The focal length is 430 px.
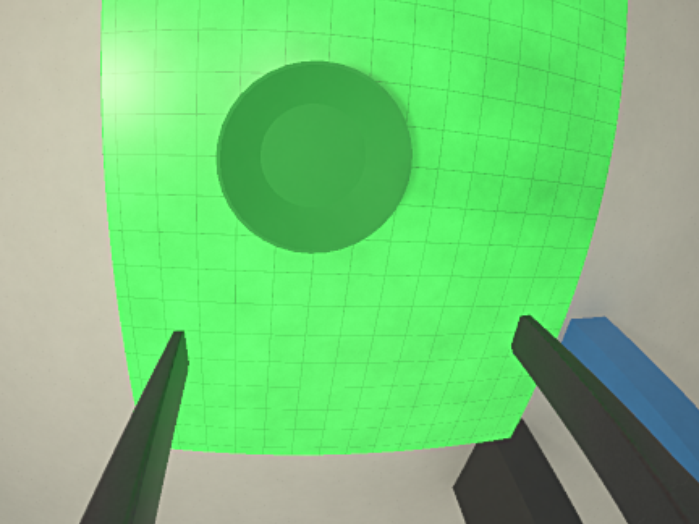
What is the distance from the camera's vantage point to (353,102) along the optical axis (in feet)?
1.048

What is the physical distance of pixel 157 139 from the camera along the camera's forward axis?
310 millimetres

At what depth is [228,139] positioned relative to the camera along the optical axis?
11.97 inches

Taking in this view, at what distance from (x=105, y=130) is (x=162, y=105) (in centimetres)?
5.4

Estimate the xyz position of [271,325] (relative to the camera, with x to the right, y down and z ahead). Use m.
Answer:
(-0.075, 0.062, 0.405)

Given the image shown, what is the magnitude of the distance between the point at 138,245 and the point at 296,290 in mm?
152

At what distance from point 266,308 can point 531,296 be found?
288 millimetres

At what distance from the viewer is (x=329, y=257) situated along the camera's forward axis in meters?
0.384

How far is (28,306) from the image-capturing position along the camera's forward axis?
4.031 feet

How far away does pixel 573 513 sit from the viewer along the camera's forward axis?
1.389 m

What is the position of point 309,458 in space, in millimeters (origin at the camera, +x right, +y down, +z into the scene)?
(-148, 880, 1768)

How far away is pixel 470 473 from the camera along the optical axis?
1.928 m

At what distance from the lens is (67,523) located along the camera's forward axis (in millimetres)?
1855

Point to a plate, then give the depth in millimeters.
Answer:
(314, 157), 338 millimeters
